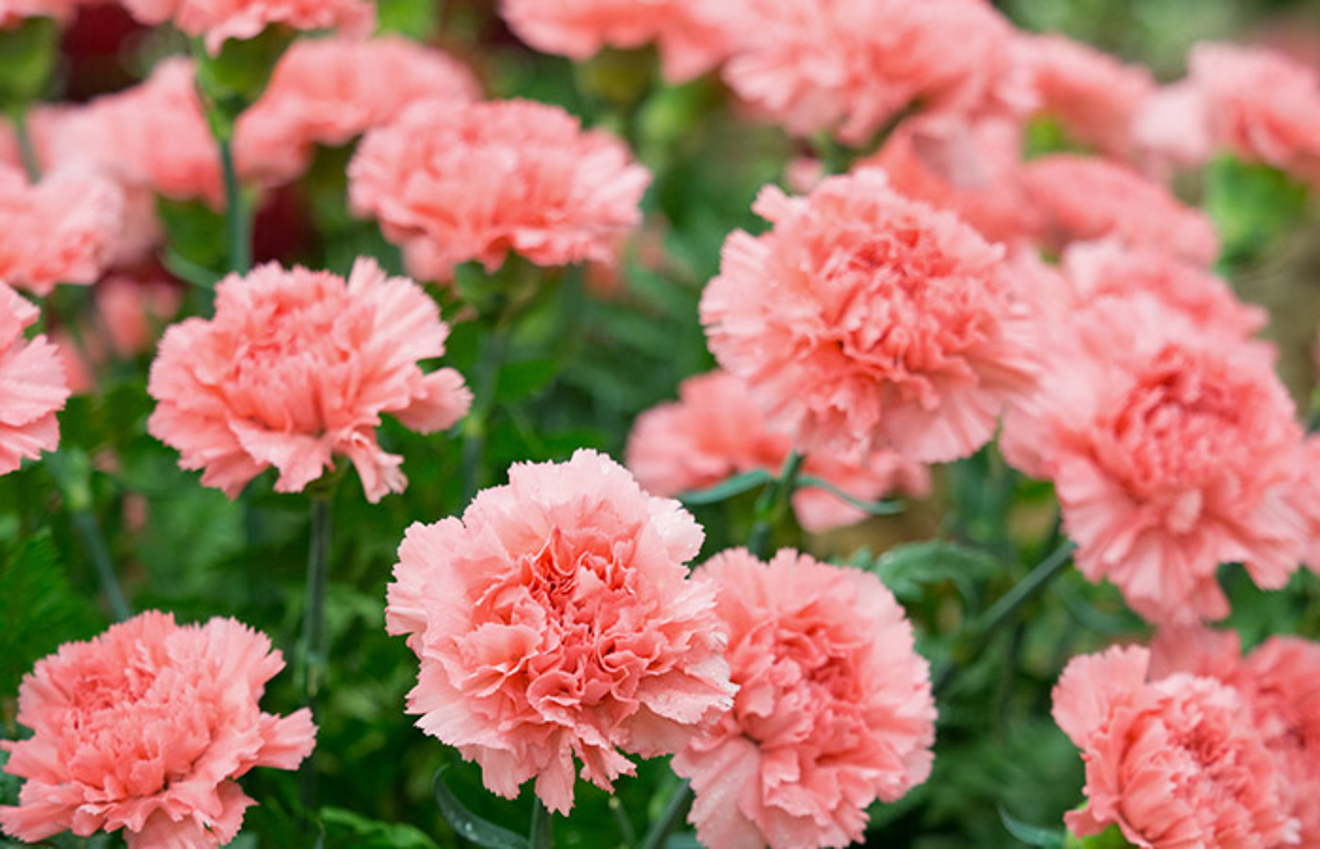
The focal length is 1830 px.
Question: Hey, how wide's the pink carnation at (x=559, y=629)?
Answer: About 5.9 cm.

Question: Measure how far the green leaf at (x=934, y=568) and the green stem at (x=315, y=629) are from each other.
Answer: About 13.9 cm.

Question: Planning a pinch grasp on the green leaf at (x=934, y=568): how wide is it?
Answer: About 1.3 cm.

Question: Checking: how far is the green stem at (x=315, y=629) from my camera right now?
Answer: About 39.5 cm.

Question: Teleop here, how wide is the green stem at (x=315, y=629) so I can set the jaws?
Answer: About 0.4 cm.

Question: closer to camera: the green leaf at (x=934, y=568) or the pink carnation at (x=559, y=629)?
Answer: The pink carnation.

